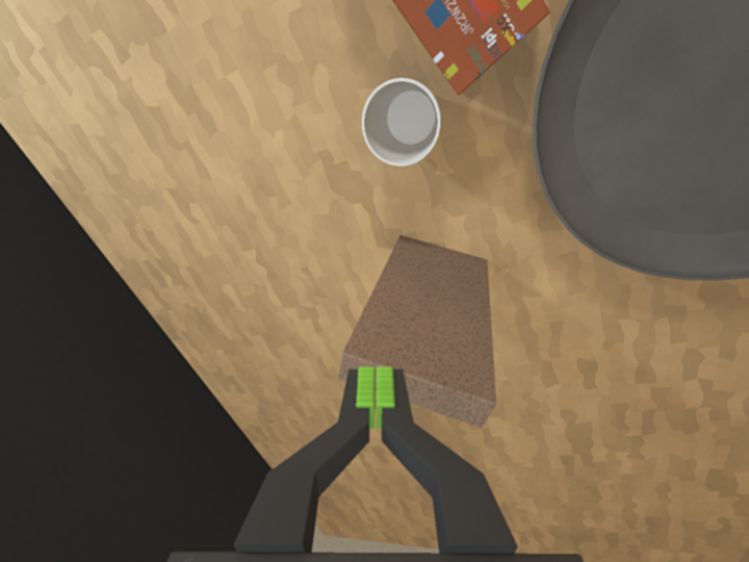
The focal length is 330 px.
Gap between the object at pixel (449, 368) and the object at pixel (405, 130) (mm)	69 mm
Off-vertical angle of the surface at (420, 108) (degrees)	90 degrees
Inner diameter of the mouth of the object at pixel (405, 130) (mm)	47 mm
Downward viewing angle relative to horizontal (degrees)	56 degrees
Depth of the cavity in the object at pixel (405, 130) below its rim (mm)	42 mm
